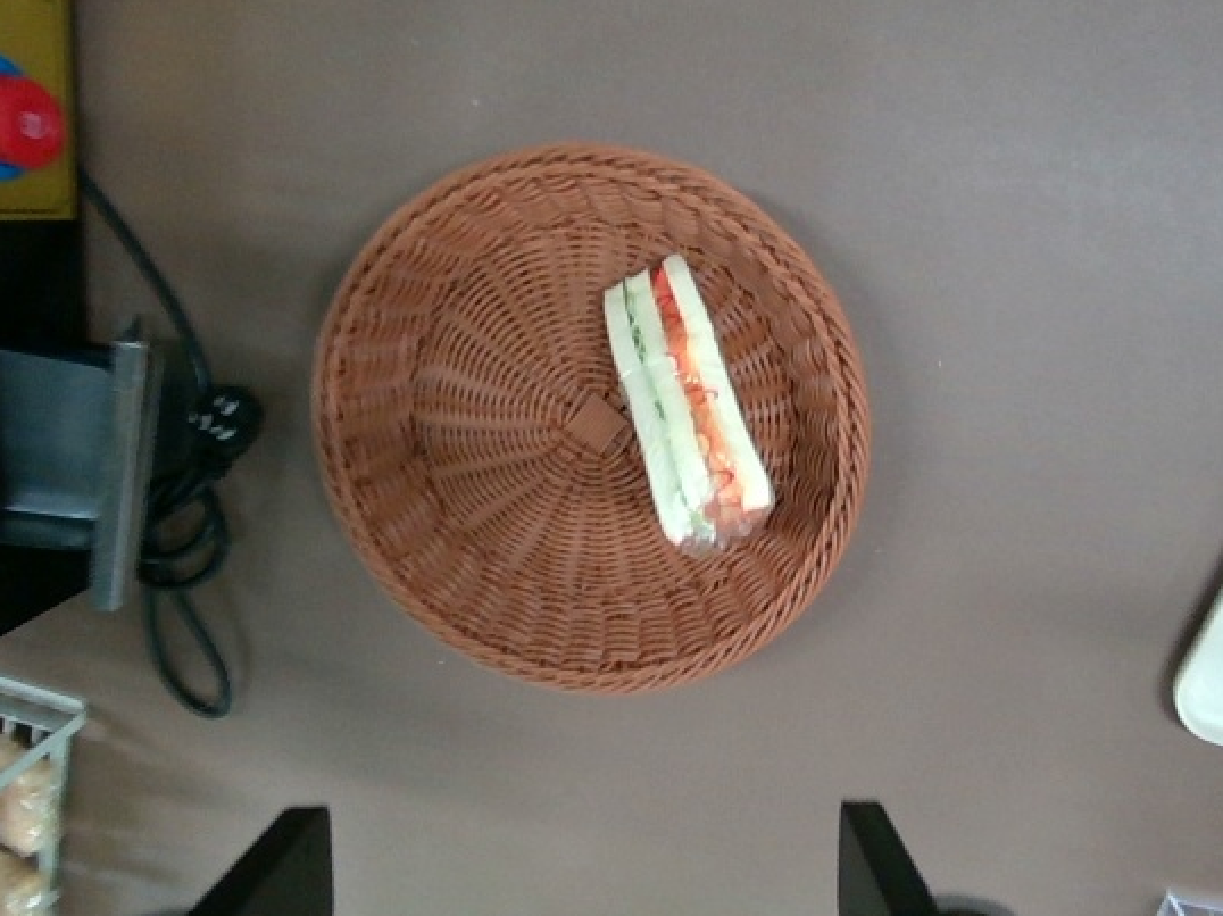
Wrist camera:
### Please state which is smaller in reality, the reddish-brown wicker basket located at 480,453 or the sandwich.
sandwich

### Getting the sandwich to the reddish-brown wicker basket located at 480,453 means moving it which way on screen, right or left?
left

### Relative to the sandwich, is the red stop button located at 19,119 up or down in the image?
up

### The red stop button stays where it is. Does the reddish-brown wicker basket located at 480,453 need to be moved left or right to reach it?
left

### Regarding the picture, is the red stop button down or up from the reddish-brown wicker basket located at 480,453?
up

